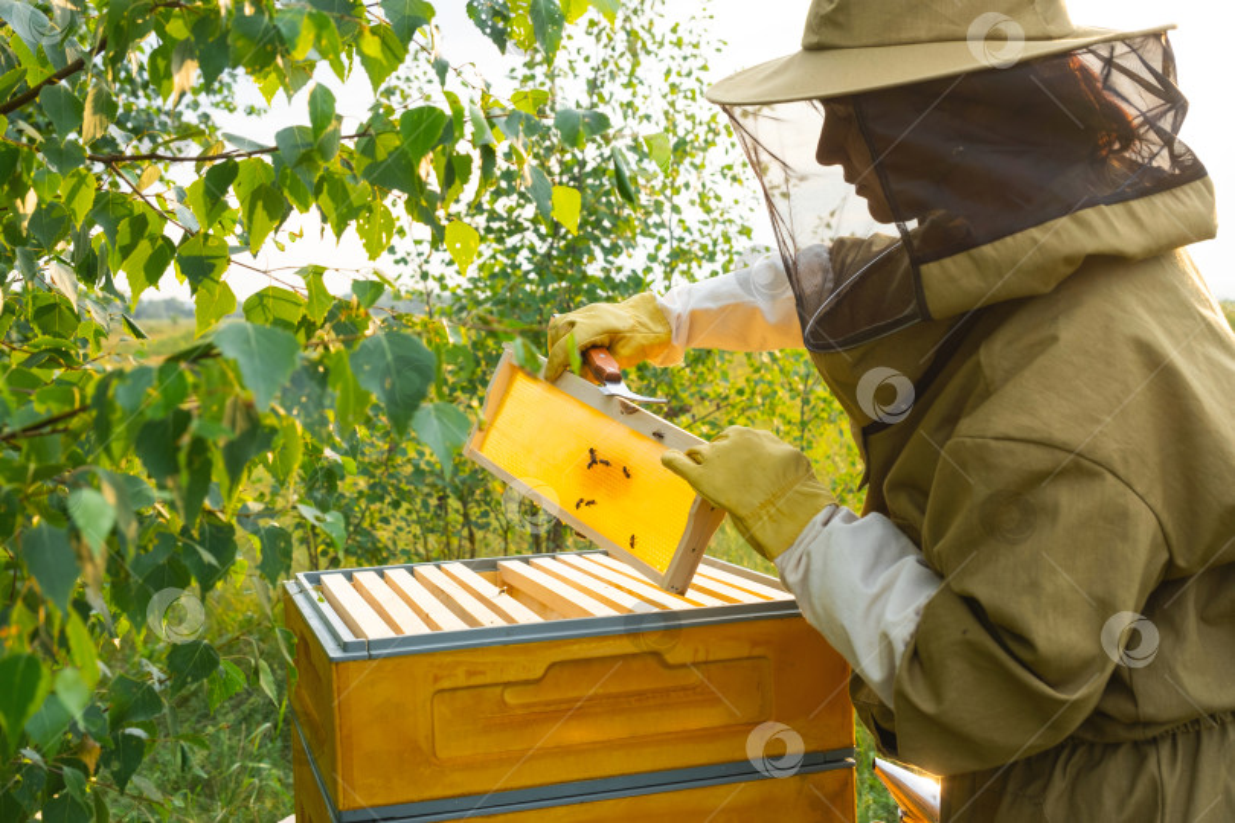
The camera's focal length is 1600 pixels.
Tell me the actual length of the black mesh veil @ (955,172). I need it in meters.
0.340 m.

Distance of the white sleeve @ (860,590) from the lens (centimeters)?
129.7 cm.

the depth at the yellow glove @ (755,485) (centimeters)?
138.0 cm.

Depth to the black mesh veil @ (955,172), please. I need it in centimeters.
125.6 cm.

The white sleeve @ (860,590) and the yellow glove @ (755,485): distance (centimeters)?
14.0 cm.

